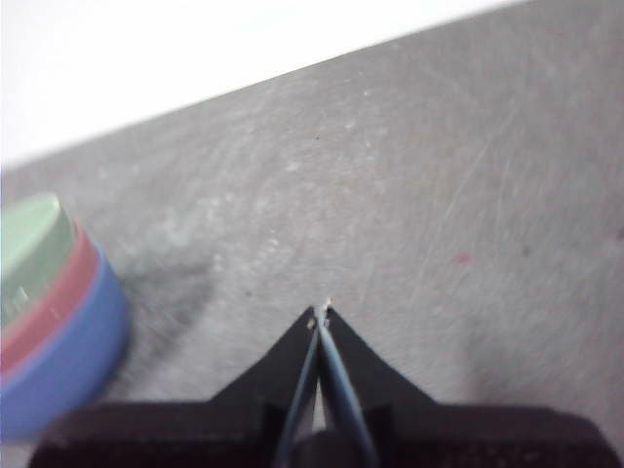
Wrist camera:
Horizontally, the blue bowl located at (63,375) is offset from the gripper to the left.
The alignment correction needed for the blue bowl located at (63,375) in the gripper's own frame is 14.9cm to the left and 9.8cm down.
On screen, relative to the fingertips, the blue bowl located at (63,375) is lower.
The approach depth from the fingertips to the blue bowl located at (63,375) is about 9.5cm.
